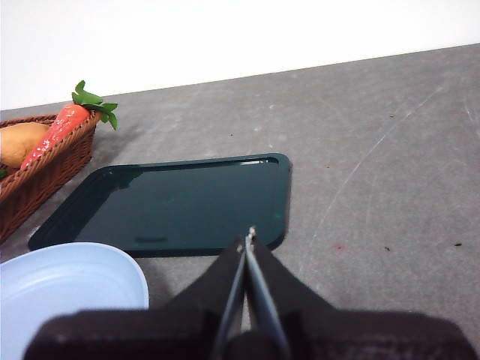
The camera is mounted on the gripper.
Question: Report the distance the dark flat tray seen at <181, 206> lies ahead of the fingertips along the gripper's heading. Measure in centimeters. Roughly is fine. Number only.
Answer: 23

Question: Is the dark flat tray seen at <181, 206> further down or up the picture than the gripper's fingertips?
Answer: Up

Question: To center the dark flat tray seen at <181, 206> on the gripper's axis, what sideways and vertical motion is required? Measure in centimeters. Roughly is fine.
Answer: left 7, down 9

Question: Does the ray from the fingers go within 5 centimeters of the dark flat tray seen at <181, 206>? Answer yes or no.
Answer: No

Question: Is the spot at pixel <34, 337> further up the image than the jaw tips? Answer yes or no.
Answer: No

